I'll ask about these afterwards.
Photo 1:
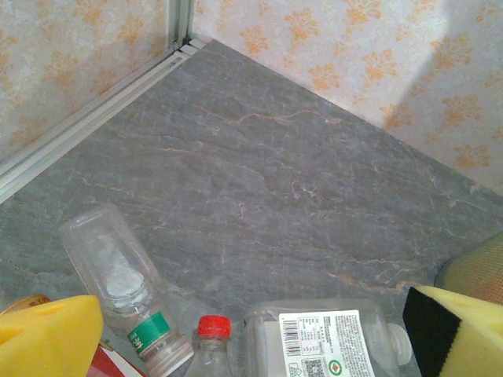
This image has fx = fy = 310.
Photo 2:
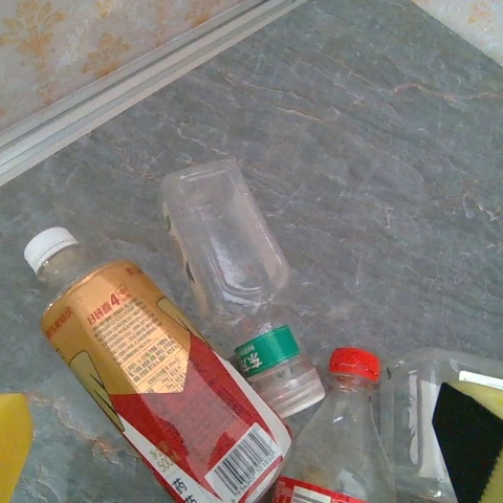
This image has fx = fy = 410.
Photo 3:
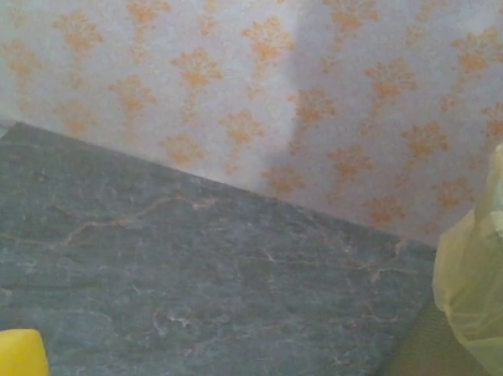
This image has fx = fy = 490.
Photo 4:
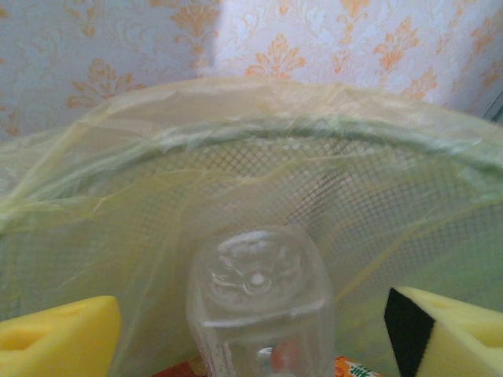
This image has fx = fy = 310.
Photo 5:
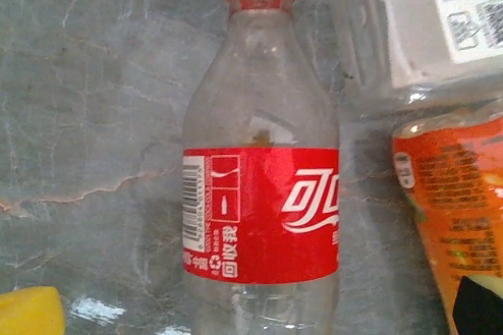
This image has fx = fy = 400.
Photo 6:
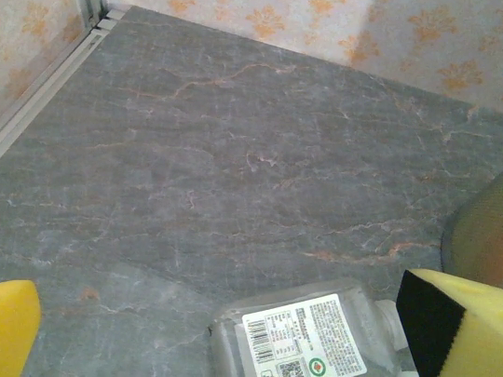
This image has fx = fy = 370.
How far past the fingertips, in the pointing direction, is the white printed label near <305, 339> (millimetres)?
126mm
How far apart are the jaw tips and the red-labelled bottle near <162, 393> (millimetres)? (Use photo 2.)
114mm
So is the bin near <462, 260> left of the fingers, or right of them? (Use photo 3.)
Right
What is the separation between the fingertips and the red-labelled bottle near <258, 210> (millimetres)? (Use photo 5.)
42mm
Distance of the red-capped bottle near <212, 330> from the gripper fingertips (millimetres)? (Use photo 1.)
206mm
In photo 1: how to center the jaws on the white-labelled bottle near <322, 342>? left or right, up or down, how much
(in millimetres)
Right: 66mm / down: 178mm
